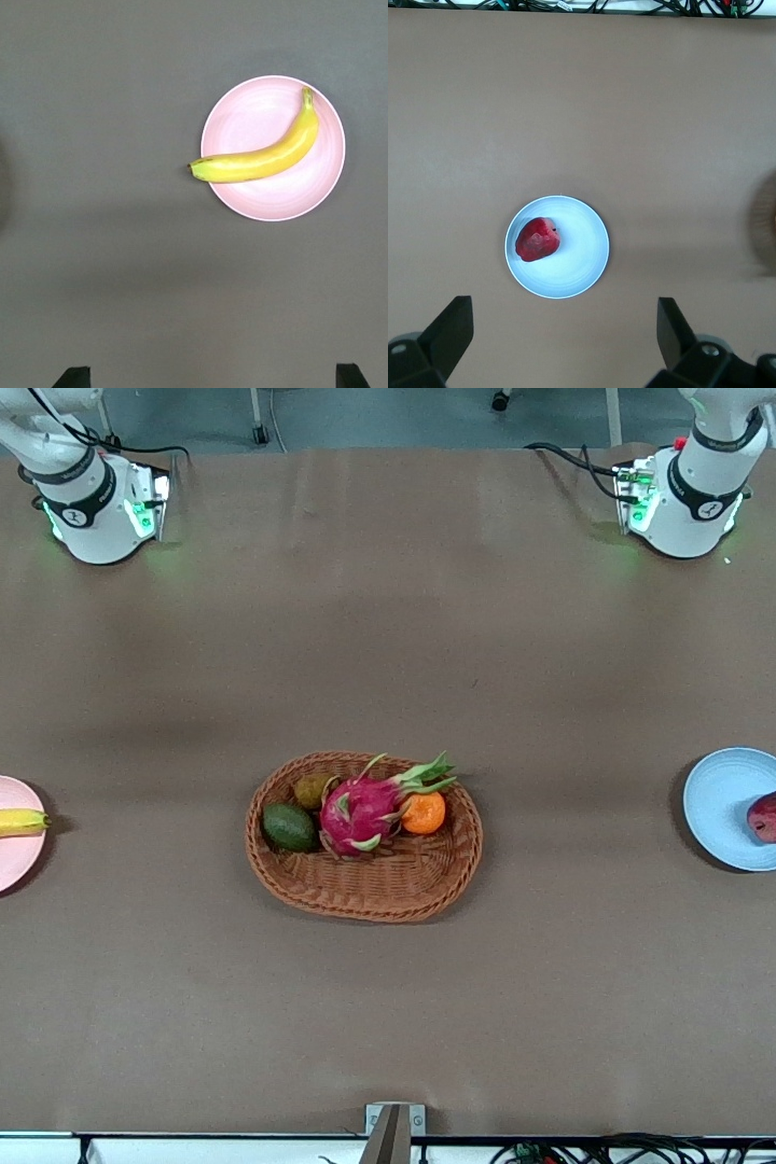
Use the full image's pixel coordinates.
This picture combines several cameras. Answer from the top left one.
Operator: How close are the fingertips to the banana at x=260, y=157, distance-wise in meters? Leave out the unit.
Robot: 0.423
